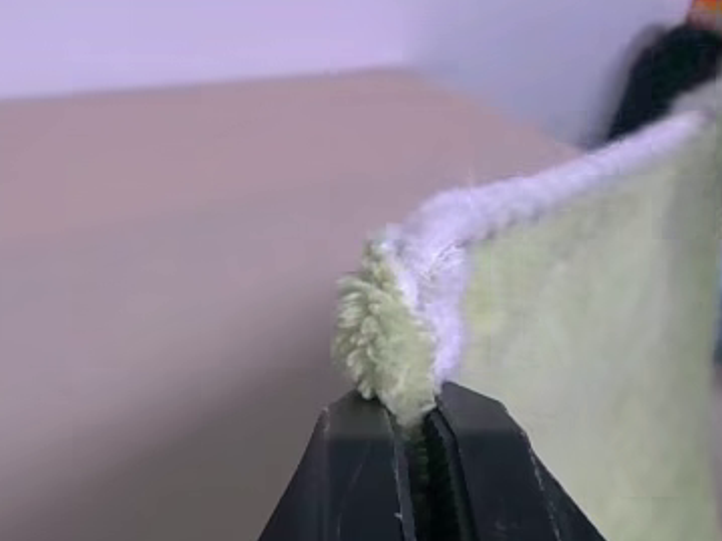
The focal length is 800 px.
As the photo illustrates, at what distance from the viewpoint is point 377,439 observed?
7.4 cm

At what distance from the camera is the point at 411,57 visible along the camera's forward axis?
0.905m

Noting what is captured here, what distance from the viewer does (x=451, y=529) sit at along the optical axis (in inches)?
2.69

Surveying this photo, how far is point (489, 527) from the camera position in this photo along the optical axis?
66 millimetres

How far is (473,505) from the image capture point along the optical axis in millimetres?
68

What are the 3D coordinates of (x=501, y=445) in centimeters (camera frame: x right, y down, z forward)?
(1.3, 1.7, 7.5)

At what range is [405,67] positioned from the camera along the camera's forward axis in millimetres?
904

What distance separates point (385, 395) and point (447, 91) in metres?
0.810

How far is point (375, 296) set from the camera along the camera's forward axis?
0.302 ft

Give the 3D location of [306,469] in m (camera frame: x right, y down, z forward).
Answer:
(-0.005, 0.018, 0.072)

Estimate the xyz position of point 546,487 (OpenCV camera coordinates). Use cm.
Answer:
(1.7, 2.0, 7.0)

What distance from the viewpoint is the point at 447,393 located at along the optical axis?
0.282ft

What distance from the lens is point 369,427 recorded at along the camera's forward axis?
0.076 metres
